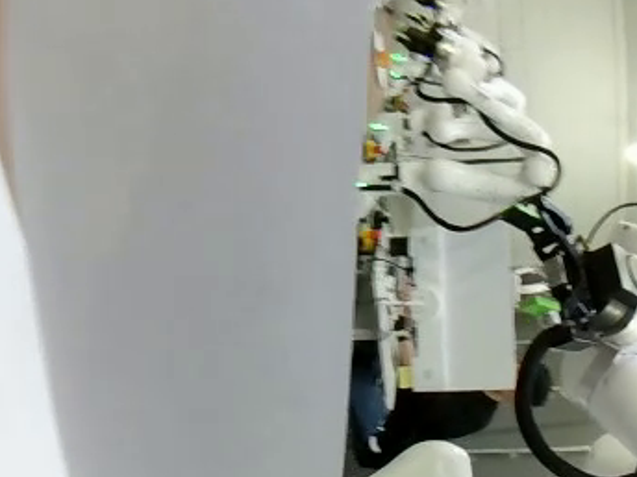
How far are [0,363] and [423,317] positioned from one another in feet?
7.16

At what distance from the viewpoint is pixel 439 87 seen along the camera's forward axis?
2230 millimetres

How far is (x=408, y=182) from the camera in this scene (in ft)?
7.66

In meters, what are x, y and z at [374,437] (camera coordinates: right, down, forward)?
(0.244, 0.842, 2.744)

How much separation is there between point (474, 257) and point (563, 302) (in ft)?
5.88

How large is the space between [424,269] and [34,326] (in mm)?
2141

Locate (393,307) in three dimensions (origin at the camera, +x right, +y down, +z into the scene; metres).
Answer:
(0.285, 0.259, 2.511)

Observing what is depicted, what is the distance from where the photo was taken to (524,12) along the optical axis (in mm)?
4810

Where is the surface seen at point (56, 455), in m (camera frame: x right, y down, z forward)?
(-0.167, 0.133, 0.383)

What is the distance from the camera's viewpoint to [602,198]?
16.665ft

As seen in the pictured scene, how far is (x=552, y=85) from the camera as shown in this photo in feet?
16.17

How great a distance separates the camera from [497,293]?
2.35 m

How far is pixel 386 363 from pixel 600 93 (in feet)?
11.43

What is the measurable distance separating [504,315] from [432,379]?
0.36 metres

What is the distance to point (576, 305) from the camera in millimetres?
594

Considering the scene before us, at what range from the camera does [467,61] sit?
7.550 feet

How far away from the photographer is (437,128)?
9.542 ft
